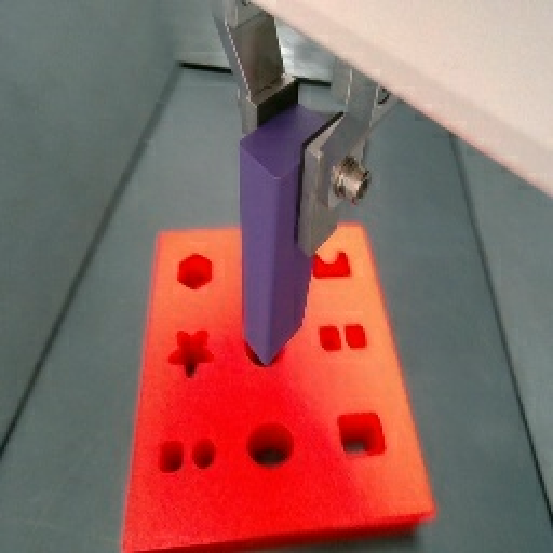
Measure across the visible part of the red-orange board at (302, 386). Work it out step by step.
Physical size ≈ 22.6 cm
Endpoints: (140, 392), (401, 383)
Apparent size = √((401 − 140)² + (392 − 383)²) = 261 px
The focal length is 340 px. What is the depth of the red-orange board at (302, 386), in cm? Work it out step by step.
Depth = focal length × physical size / apparent size = 340 × 22.6 / 261 = 29.4 cm
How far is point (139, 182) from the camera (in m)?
0.481
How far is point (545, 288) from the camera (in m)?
0.372
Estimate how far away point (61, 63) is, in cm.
43.4
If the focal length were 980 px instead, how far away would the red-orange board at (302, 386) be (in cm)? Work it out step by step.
Depth = focal length × physical size / apparent size = 980 × 22.6 / 261 = 84.9 cm
